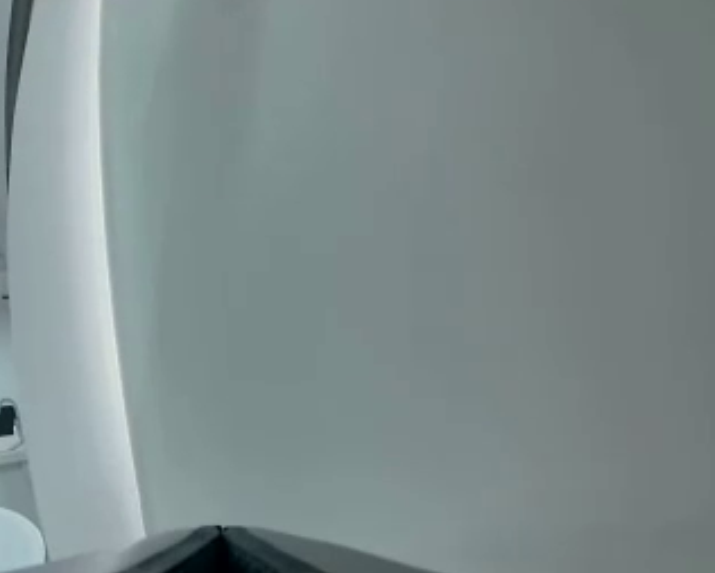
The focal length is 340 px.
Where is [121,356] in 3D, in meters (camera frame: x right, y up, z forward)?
(-0.409, -0.116, 0.494)

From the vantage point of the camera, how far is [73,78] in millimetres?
541

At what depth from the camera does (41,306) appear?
1.361 ft

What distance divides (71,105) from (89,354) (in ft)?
1.77

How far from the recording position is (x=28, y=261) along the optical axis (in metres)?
0.41

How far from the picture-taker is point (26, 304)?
39.4 centimetres

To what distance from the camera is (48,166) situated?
0.47 meters

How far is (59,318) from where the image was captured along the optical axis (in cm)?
43.4

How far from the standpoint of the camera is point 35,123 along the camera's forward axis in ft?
1.56

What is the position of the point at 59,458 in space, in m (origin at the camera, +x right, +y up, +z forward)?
(-0.481, -0.284, 0.376)

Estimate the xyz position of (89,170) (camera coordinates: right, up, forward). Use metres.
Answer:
(-0.494, 0.253, 0.526)

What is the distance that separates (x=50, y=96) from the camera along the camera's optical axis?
0.50 m

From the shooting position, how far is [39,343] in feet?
1.31
